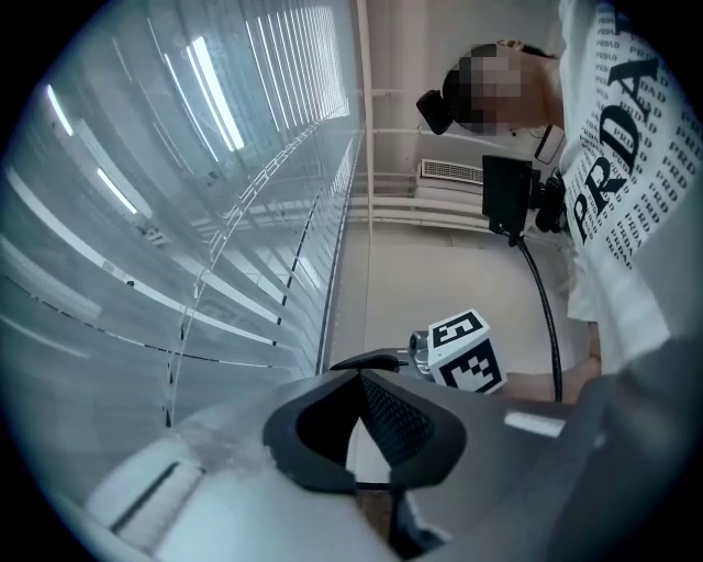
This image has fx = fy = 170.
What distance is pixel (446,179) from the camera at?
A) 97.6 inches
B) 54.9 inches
B)
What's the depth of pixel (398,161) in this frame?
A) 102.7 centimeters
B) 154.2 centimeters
B)
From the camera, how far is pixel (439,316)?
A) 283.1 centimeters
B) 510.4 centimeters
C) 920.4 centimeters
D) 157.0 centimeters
D)
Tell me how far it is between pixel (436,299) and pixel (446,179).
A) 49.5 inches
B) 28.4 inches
A)
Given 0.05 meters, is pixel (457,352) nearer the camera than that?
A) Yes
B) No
B)
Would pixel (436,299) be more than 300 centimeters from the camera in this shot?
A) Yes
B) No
B)
